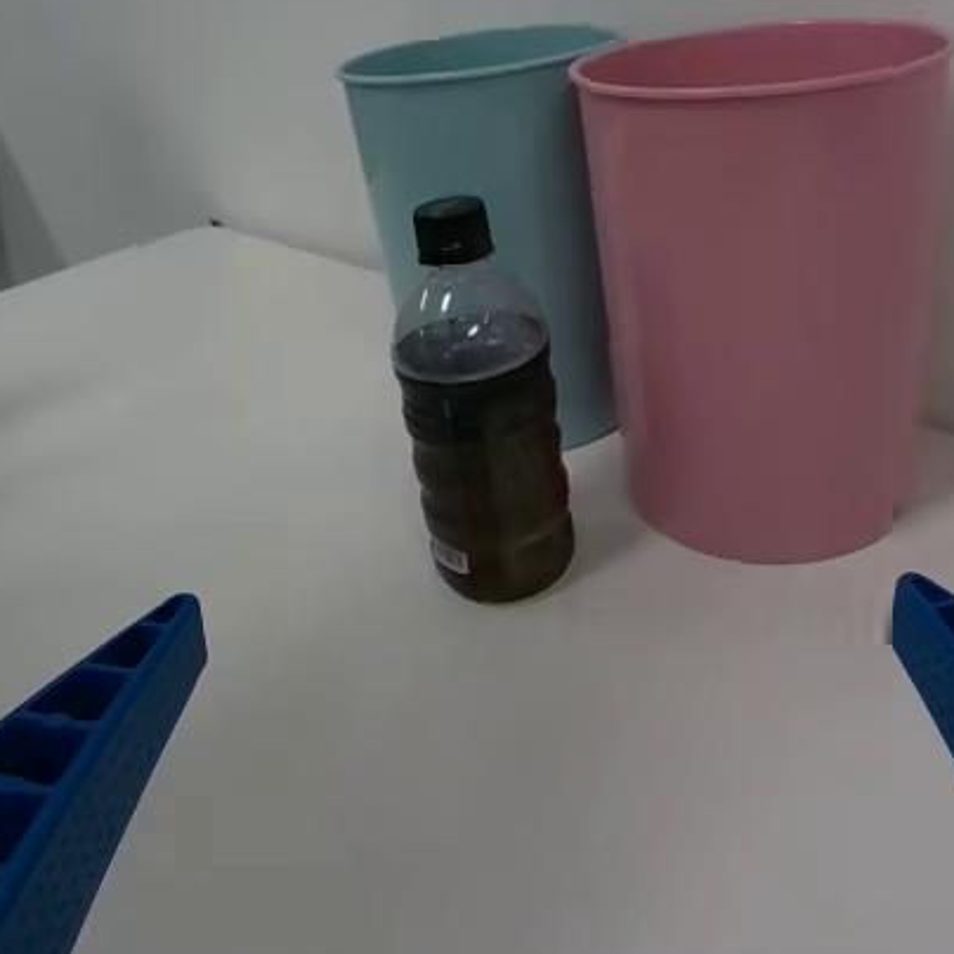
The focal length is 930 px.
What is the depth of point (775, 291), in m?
0.37
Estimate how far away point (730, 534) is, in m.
0.43
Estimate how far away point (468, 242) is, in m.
0.38
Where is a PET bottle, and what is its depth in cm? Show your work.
Position in the image: (482, 414)
Edge pixels: (442, 199), (518, 600)
Span in pixels = sqrt((518 - 442)^2 + (600 - 199)^2) = 408 px
Real span: about 18.5 cm
Distance = focal length * real span / span in pixels = 930 * 18.5 / 408 = 42.2 cm
